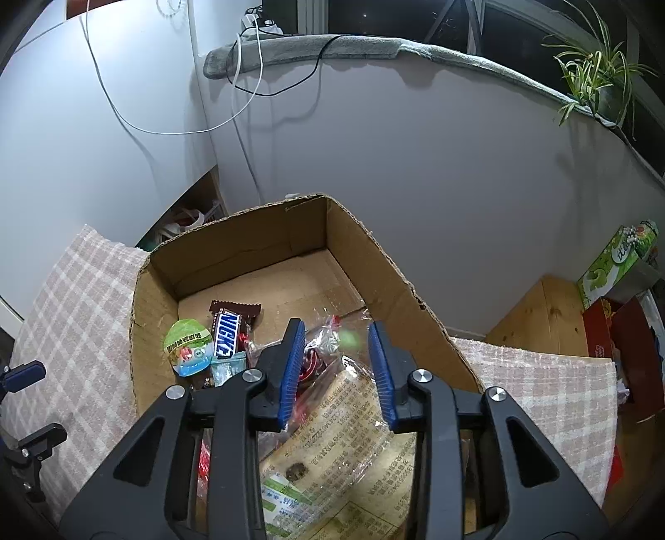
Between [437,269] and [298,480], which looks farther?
[437,269]

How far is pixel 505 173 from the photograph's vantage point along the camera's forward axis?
1.328 feet

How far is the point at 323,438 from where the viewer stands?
0.315ft

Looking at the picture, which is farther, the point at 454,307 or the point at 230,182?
the point at 454,307

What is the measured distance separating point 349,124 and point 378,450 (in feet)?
1.67

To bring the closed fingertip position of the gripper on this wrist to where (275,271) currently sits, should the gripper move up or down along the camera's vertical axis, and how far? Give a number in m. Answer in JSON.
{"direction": "up", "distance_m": 0.028}

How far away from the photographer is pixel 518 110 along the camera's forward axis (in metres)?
0.31

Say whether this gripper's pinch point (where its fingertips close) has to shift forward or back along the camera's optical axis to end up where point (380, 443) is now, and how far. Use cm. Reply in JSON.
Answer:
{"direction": "back", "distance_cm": 3.6}

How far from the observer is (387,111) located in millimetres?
409

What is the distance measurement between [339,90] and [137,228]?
0.50 meters

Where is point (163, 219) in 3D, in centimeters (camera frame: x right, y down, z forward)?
(-50.5, -12.7, 63.3)

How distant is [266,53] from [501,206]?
579 mm

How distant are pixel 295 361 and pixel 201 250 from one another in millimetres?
144

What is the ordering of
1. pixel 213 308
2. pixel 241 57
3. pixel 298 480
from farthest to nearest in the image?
pixel 241 57, pixel 213 308, pixel 298 480

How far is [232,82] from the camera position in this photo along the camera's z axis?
0.43m

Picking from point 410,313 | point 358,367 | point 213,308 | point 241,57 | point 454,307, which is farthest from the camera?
point 454,307

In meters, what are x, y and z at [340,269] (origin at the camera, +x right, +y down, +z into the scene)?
(0.006, 0.006, 0.225)

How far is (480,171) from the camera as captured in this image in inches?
16.79

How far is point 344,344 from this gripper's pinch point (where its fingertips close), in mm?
59

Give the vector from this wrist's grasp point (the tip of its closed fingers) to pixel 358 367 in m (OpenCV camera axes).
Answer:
(0.011, 0.018, -0.005)

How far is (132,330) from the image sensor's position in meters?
0.12

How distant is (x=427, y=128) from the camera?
407mm

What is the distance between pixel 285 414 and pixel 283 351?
27mm

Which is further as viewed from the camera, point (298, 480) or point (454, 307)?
point (454, 307)

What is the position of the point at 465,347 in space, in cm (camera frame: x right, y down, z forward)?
(10.8, 7.0, 18.3)

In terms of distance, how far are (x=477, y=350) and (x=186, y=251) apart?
9.86 inches

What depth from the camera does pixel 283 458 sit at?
0.293 feet
